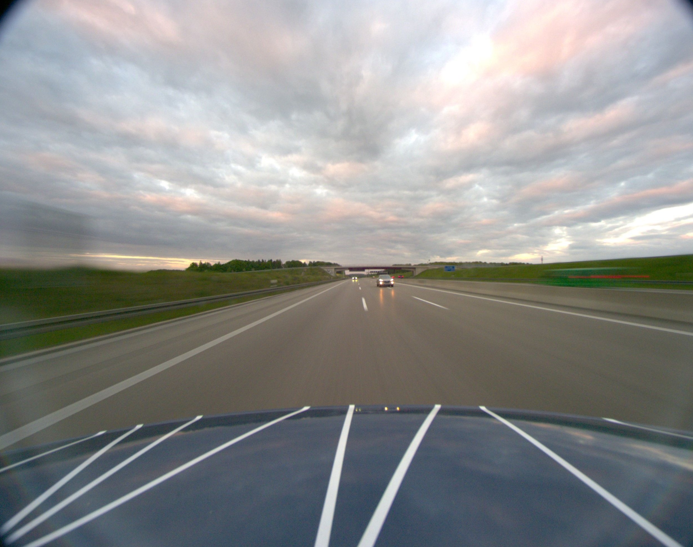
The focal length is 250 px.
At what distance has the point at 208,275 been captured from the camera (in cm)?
1984

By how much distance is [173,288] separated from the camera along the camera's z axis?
14796mm

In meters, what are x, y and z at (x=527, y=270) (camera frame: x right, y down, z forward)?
(35.46, -0.62, 48.92)

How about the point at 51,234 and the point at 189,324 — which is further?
the point at 189,324

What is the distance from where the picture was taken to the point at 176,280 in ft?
52.6

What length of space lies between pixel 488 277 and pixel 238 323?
206 ft

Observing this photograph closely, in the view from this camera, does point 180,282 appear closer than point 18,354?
No

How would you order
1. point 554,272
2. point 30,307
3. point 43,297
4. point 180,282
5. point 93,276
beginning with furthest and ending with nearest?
1. point 554,272
2. point 180,282
3. point 93,276
4. point 43,297
5. point 30,307

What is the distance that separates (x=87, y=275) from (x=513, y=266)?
66.0m

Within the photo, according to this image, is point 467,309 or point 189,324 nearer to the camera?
point 189,324

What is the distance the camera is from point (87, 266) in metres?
11.6

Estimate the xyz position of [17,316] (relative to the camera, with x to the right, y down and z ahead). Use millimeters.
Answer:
(-9543, 1257, 7602)

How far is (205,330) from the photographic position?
28.1ft

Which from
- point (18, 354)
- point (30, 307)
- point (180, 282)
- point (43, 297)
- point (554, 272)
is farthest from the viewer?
point (554, 272)

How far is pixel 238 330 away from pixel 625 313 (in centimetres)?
1271

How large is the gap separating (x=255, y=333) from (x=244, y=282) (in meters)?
17.6

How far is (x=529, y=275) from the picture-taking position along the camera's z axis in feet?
151

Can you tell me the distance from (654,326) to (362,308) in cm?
975

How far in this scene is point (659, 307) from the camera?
23.7 feet

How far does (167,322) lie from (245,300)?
24.5 feet

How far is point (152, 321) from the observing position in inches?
404

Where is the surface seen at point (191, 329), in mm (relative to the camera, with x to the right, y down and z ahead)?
(-5222, 1902, 8688)

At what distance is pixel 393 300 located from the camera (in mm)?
16219
